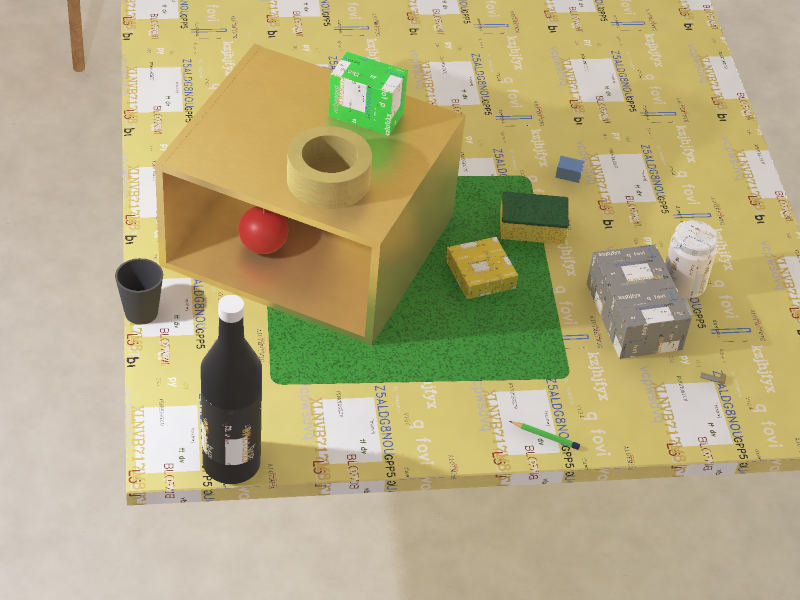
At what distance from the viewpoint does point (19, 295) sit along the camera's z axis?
11.629 feet

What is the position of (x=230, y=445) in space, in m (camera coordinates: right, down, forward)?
(-0.214, 0.184, 2.188)

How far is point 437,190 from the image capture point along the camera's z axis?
2.477 metres

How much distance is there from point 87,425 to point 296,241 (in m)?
0.955

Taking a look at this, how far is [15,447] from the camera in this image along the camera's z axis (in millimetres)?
3275

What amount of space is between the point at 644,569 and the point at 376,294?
107.9cm

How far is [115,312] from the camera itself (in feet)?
11.583

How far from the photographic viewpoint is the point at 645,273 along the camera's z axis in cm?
247.1

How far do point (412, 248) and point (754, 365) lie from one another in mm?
513

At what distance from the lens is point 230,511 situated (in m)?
3.207

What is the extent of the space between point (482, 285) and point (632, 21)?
2.412 feet

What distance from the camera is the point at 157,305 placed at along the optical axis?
95.17 inches

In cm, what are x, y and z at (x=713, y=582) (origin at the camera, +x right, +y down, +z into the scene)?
(57.5, 51.8, 317.1)

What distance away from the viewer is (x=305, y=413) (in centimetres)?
233.7

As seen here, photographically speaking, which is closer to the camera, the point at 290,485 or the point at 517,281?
the point at 290,485

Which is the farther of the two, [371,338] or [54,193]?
[54,193]

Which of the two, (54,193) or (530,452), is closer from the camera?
(530,452)
